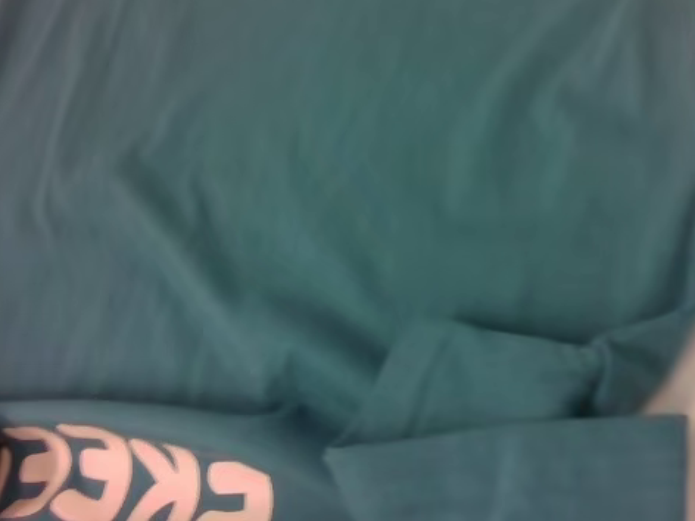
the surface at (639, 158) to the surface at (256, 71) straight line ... 8 inches
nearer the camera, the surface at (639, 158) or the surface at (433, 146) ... The surface at (639, 158)
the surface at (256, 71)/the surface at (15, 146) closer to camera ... The surface at (256, 71)
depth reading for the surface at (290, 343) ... 15 inches
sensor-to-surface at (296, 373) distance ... 14 inches
